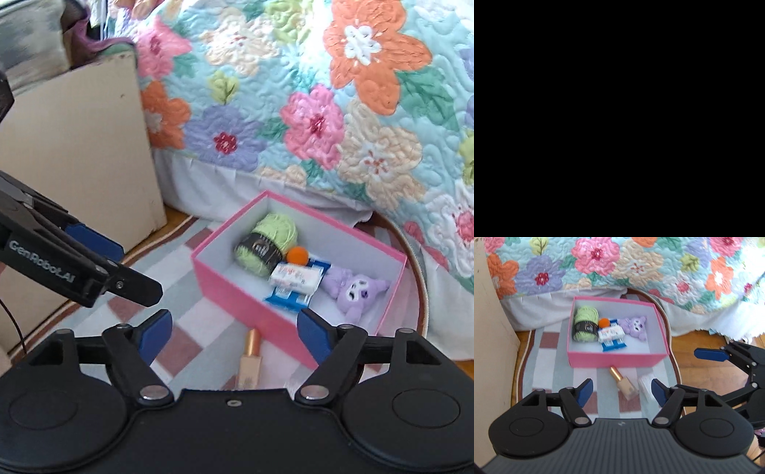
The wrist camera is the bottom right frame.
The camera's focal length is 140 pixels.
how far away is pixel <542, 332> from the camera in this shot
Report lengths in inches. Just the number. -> 16.9
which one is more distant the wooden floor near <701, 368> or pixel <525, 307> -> wooden floor near <701, 368>
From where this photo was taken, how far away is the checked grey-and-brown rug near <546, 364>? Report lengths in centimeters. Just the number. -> 38.0
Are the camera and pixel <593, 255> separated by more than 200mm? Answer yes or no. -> Yes
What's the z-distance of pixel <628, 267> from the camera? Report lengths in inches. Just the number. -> 14.0
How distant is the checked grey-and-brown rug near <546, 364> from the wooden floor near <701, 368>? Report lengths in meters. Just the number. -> 0.628
